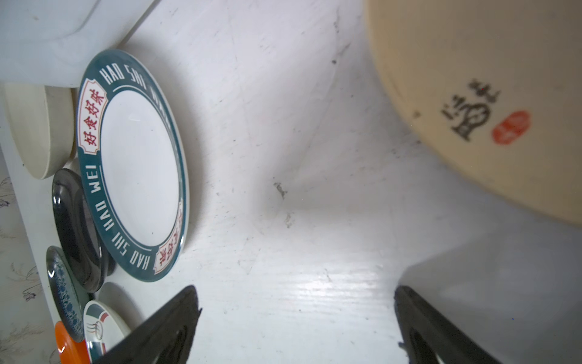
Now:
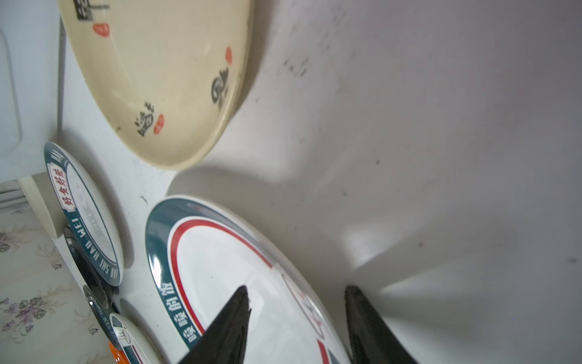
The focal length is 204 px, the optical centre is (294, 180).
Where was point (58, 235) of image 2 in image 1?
[47, 176]
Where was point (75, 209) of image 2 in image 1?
[96, 152]
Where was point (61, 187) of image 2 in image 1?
[89, 118]
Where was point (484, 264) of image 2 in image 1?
out of view
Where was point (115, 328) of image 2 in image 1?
[87, 318]
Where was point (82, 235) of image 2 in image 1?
[94, 189]
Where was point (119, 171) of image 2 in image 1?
[247, 133]
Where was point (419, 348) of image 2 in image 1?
out of view
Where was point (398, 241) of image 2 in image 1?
out of view
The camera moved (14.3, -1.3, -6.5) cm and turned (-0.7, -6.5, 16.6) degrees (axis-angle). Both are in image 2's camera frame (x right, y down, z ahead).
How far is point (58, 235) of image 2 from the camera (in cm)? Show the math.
Same point in image 1: (47, 176)
Lens distortion: small
Without the rotation = (47, 176) rotated by (0.7, 6.5, -16.6) degrees = (105, 234)
Shift in x = 105 − 58 = 47 px
Pixels from centre = 105 − 294 = -189 px
Depth = (focal length × move right − pixels from centre × move ahead) ÷ shift = (204 × 14.3 − (-189) × (-6.5)) ÷ 47 = (2917.2 − 1228.5) ÷ 47 = 1688.7 ÷ 47 = 35.9 cm
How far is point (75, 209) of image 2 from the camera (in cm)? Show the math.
Same point in image 1: (96, 152)
Lens distortion: small
Without the rotation = (96, 152) rotated by (0.7, 6.5, -16.6) degrees = (136, 201)
Shift in x = 136 − 75 = 61 px
Pixels from centre = 136 − 294 = -158 px
Depth = (focal length × move right − pixels from centre × move ahead) ÷ shift = (204 × 14.3 − (-158) × (-6.5)) ÷ 61 = (2917.2 − 1027) ÷ 61 = 1890.2 ÷ 61 = 31.0 cm
